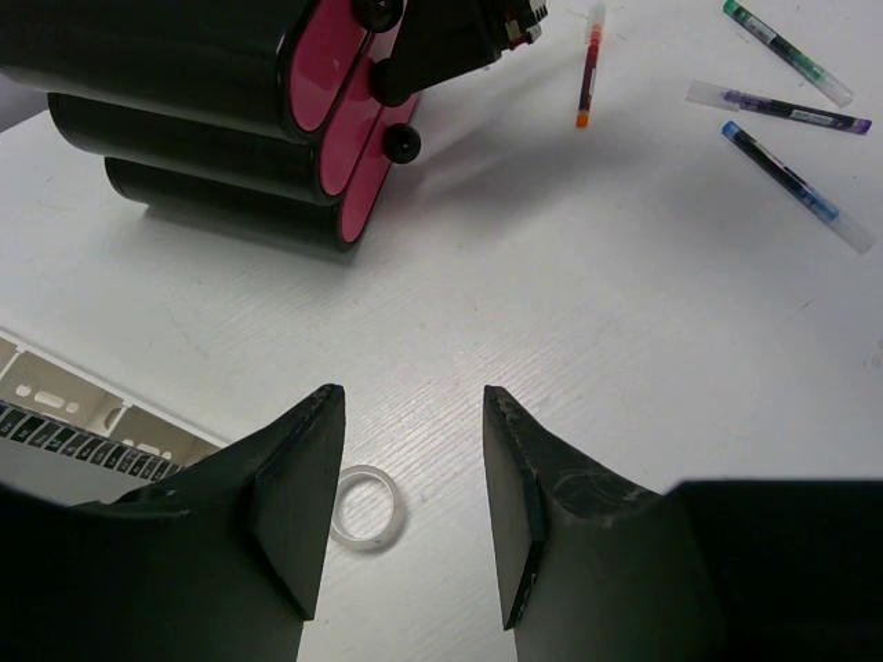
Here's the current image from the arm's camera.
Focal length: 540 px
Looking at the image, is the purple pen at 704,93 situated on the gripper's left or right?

right

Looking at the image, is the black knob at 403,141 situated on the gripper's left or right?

left

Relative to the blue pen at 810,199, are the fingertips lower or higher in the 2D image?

lower

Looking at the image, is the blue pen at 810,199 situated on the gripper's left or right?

right

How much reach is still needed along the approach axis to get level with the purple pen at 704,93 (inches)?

14.6

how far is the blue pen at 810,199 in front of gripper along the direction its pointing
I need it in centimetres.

26.2

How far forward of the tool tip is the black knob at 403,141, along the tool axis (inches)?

11.4

